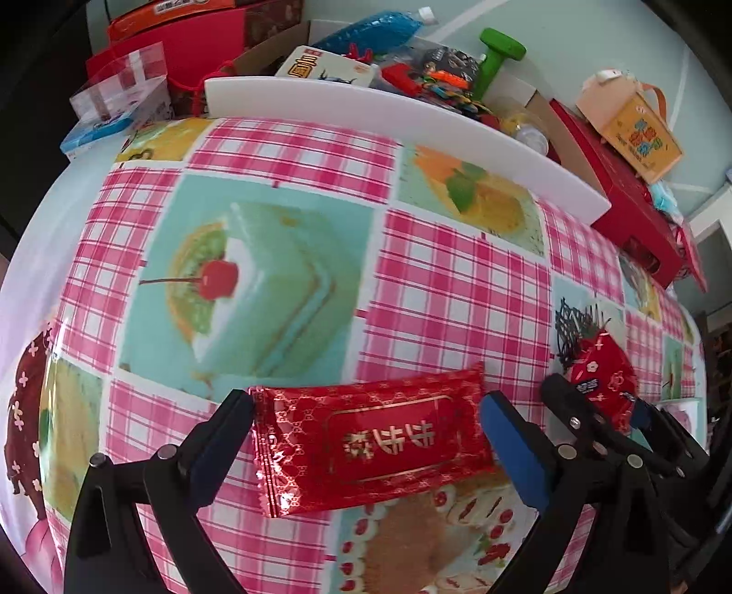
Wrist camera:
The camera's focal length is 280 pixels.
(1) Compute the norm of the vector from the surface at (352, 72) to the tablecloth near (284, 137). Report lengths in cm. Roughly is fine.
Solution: Roughly 18 cm in a straight line.
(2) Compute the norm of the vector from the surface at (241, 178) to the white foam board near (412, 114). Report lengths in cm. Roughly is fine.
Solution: Roughly 13 cm in a straight line.
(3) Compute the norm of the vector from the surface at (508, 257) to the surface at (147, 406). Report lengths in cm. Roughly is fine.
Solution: Roughly 22 cm in a straight line.
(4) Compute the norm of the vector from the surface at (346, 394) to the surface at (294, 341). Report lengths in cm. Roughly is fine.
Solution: Roughly 3 cm in a straight line.
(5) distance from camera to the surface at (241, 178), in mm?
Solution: Approximately 134 mm.
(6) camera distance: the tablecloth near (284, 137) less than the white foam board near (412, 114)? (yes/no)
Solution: Yes
